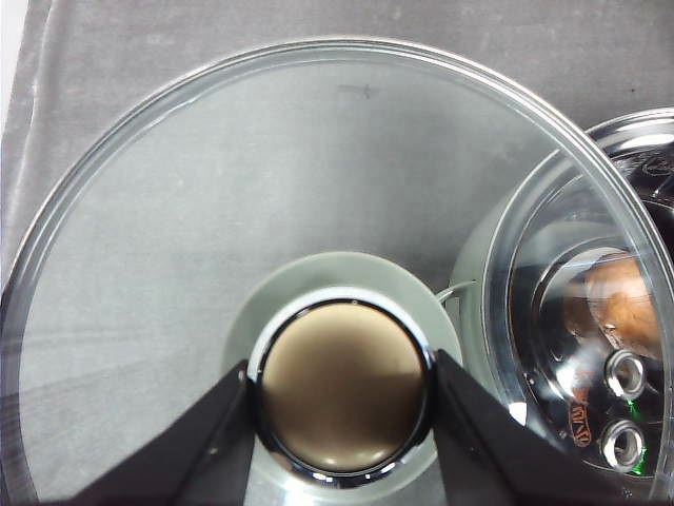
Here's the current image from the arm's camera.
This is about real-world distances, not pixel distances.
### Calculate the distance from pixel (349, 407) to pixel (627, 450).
Roughly 28.7 cm

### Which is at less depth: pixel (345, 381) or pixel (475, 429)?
Pixel (475, 429)

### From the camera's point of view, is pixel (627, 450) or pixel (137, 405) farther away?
Pixel (137, 405)

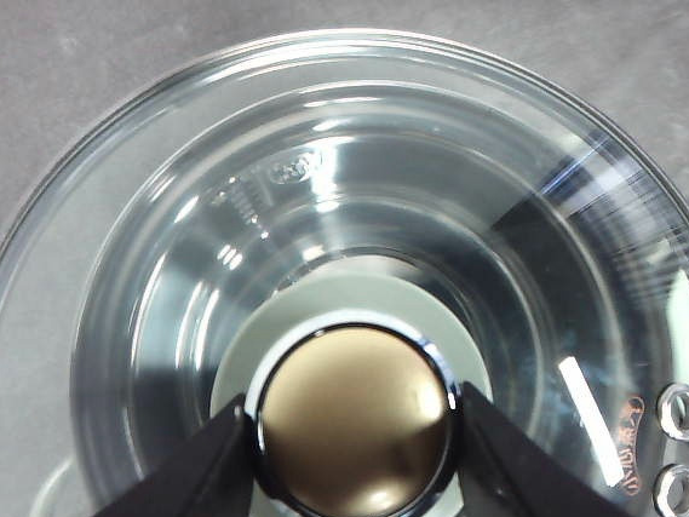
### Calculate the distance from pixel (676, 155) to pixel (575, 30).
Roughly 11.7 cm

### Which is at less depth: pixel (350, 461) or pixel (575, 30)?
Pixel (350, 461)

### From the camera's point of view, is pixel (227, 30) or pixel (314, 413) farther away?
Pixel (227, 30)

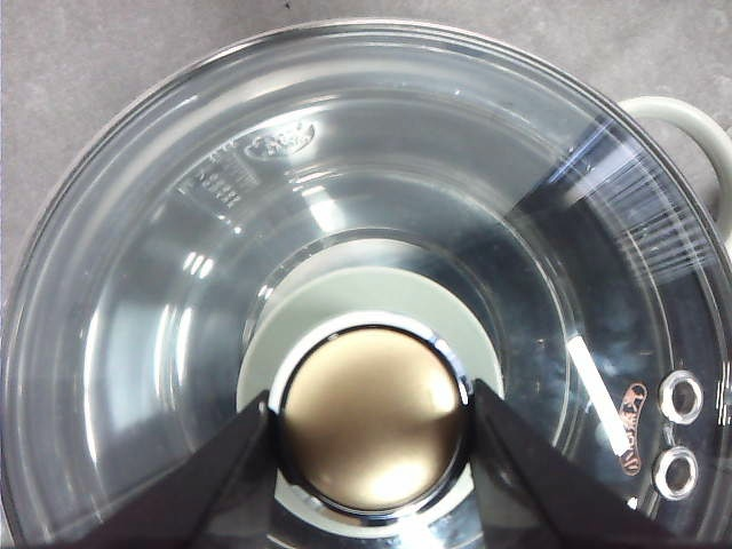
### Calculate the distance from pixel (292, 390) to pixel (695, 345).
Roughly 14.0 cm

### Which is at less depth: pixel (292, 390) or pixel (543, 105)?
Pixel (292, 390)

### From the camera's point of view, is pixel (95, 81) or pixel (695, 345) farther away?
Pixel (95, 81)

